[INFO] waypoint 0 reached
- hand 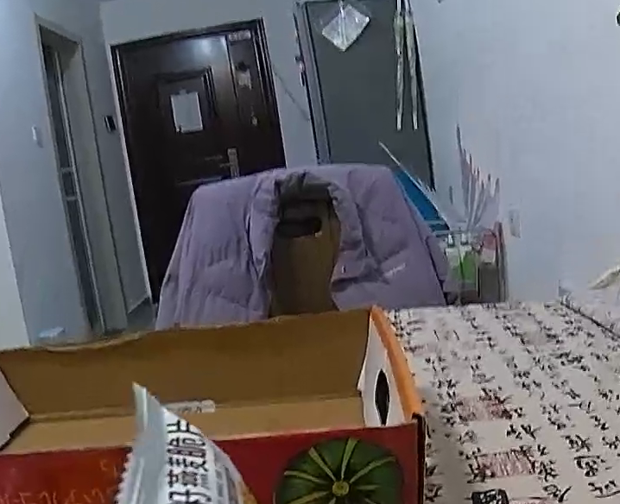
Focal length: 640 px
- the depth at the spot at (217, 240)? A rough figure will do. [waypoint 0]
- Around 4 feet
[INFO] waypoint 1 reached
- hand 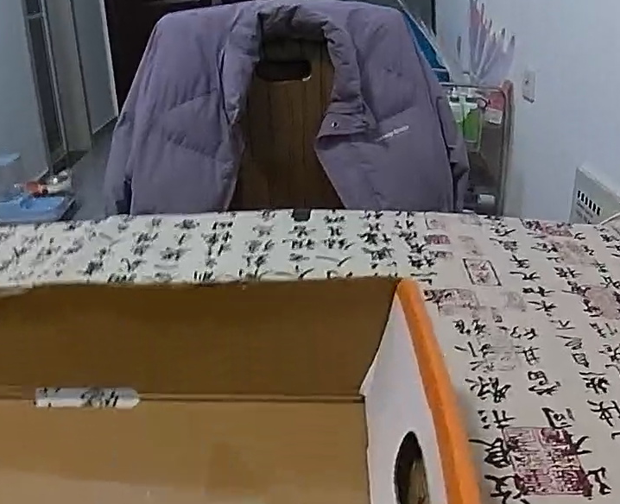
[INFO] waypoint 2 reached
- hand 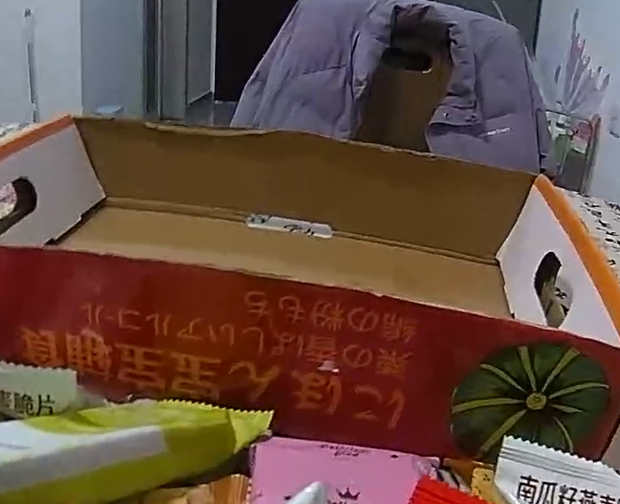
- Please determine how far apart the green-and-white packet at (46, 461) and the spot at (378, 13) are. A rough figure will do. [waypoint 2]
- Around 4 feet
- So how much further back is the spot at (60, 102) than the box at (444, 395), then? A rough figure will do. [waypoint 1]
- Around 11 feet
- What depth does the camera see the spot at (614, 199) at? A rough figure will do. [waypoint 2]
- Around 6 feet
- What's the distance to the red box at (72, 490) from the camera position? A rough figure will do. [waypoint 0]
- Around 1 foot
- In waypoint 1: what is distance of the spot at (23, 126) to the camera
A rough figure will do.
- Around 10 feet
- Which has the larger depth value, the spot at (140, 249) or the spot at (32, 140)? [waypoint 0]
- The spot at (140, 249)
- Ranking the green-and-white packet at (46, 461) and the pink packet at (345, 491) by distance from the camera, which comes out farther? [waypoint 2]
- The pink packet
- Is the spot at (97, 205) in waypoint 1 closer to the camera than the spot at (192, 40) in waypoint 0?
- Yes
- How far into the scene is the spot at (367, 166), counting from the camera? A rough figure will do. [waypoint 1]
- Around 3 feet
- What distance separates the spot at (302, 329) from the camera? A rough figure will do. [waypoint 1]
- Around 1 foot
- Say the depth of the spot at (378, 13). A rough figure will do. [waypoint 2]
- Around 4 feet
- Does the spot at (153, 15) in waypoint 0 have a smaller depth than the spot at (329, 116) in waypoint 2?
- No
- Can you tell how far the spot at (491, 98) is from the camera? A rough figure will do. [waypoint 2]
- Around 4 feet
